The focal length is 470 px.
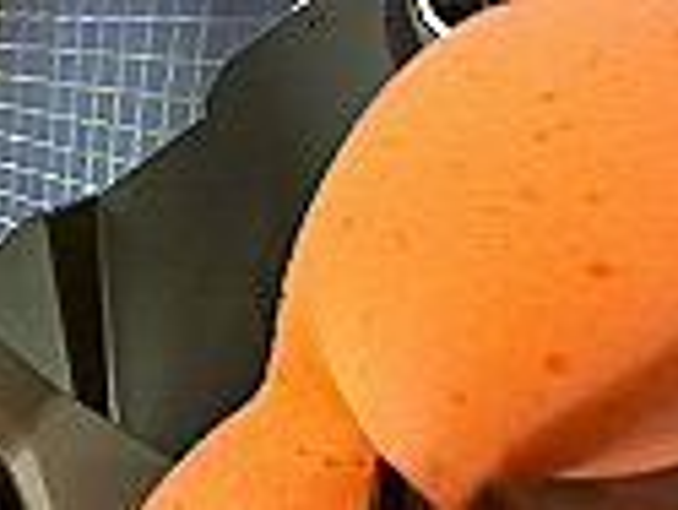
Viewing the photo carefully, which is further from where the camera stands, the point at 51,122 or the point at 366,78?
the point at 51,122

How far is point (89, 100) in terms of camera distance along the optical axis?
749mm

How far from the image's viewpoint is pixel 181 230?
0.354 m

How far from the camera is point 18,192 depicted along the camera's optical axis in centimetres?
85.4

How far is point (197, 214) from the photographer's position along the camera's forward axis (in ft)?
1.131

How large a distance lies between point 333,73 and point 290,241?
0.300 ft

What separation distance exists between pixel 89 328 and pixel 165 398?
9.4 cm

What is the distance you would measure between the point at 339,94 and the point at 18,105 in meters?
0.834

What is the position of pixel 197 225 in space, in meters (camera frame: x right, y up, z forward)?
(-0.102, 0.022, 0.344)

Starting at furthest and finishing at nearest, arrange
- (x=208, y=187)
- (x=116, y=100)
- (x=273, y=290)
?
1. (x=116, y=100)
2. (x=208, y=187)
3. (x=273, y=290)

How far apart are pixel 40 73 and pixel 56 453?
2.684 ft

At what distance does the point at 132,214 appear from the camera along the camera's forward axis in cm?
39.1

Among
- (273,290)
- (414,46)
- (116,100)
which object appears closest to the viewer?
(414,46)

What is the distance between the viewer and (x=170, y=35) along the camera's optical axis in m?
0.664

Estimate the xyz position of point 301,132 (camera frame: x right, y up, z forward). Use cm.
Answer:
(-2.0, 6.6, 25.6)

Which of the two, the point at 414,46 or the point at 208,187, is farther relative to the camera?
the point at 208,187

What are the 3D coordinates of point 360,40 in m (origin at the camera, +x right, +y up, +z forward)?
(0.011, 0.105, 0.233)

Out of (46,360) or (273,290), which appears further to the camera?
(46,360)

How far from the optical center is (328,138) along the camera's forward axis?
24.5 centimetres

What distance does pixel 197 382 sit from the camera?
33.3 centimetres

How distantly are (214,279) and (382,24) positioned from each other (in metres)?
0.195

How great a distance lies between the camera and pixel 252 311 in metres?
0.308

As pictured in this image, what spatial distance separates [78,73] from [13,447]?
0.736m
